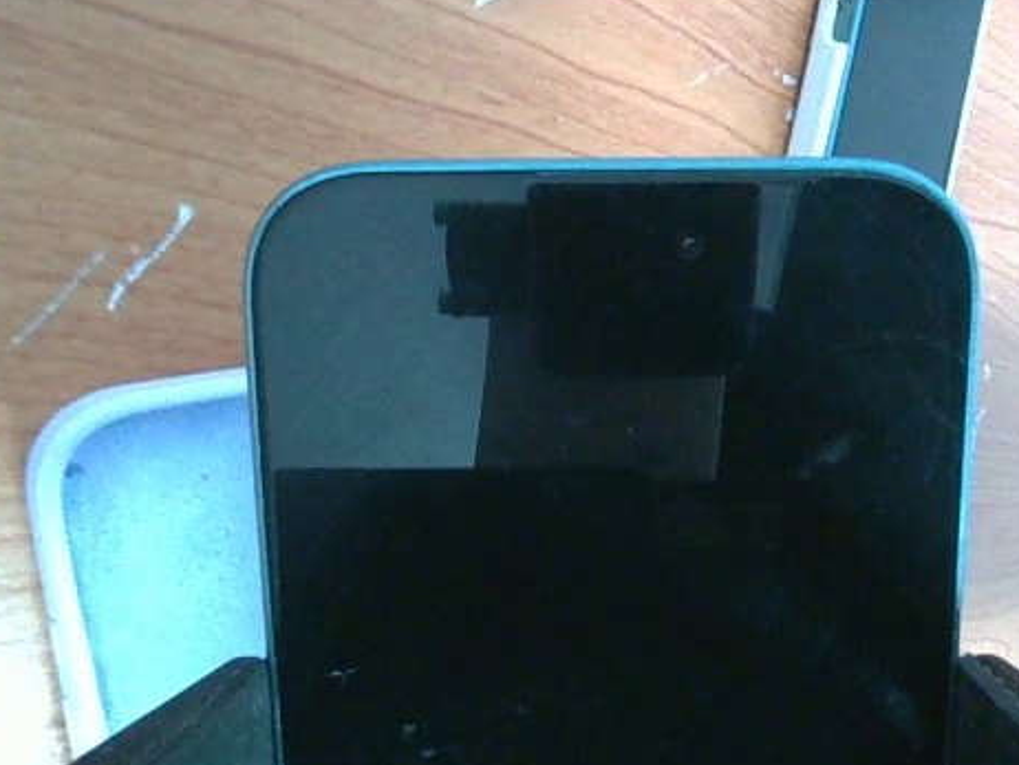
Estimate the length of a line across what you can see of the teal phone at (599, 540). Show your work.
True span ≈ 7.0 cm
Endpoints: (259, 540), (962, 540)
Apparent span = 962 − 259 = 703 px
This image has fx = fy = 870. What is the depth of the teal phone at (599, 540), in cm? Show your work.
Depth = focal length × true span / apparent span = 870 × 7.0 / 703 = 8.7 cm
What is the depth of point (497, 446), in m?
0.085
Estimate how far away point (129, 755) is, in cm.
6.9
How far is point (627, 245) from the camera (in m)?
0.083
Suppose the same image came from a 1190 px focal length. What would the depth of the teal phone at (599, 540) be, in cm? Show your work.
Depth = focal length × true span / apparent span = 1190 × 7.0 / 703 = 11.8 cm
